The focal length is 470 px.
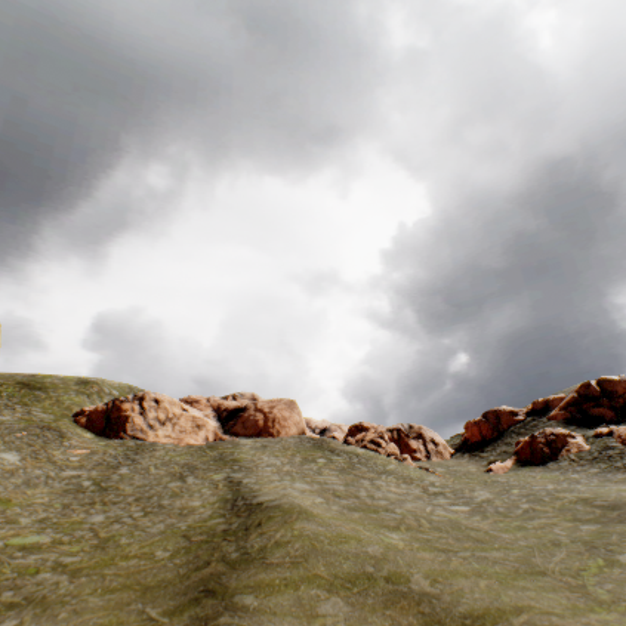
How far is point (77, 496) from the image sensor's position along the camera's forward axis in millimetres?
31971

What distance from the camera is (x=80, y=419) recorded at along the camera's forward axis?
55635mm

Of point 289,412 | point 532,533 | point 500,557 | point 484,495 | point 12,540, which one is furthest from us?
point 289,412

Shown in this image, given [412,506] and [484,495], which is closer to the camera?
[412,506]

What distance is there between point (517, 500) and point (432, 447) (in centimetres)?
2438

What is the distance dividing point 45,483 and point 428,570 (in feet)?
93.4

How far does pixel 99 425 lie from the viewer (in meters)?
54.0

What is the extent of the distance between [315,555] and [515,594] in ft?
23.2

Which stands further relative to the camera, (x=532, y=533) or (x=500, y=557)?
(x=532, y=533)

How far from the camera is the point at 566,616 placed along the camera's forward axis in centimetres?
1313

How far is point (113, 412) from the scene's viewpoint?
55.2 m

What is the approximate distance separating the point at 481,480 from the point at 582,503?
12.1 metres

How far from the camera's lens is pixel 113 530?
25310 millimetres

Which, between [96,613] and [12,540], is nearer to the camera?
[96,613]

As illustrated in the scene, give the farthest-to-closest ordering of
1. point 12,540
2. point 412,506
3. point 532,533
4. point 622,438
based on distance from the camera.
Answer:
point 622,438
point 412,506
point 12,540
point 532,533

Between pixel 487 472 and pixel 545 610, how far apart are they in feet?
99.5

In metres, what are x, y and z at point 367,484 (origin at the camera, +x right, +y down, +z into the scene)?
(4.06, 12.09, 33.14)

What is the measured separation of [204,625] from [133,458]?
101 feet

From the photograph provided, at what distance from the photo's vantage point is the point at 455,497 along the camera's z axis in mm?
31497

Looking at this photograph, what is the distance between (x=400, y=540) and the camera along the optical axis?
20.7 metres

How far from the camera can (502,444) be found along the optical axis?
51.3 meters

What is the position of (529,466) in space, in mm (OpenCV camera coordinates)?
(19875, 14147, 41275)

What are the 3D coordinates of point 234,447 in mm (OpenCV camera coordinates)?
(-6968, 12761, 46097)
